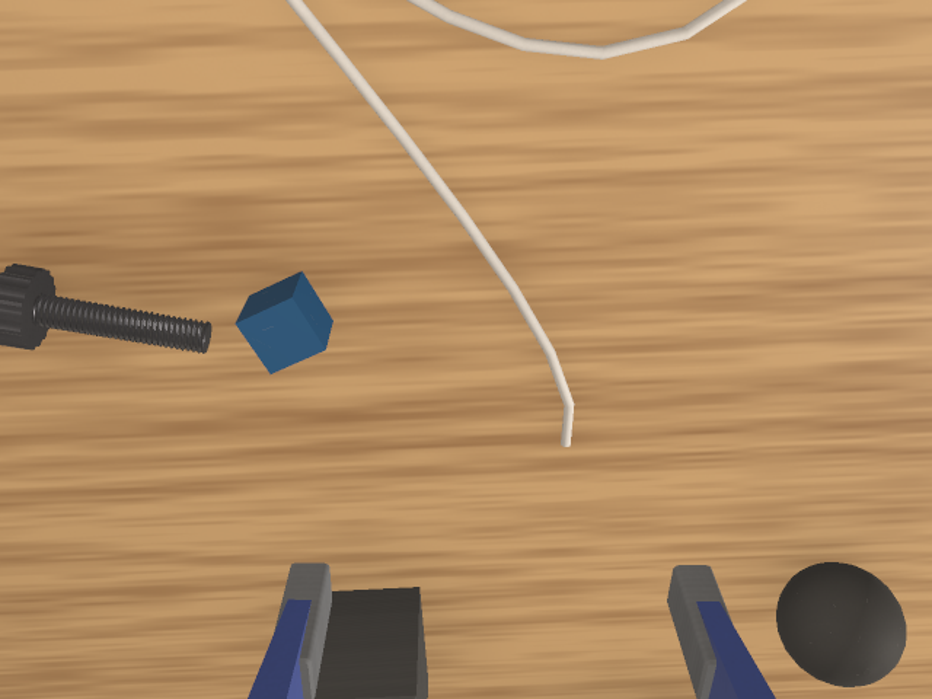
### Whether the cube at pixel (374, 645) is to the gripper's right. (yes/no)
No.

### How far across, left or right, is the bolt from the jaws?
5.0 inches left.

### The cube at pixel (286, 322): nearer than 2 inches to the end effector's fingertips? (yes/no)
No.

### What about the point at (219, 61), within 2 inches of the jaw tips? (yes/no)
No.

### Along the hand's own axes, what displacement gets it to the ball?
4.8 inches right; 4.0 inches down; 3.2 inches forward.

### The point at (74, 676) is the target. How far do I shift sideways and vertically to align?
6.4 inches left; 6.4 inches down.

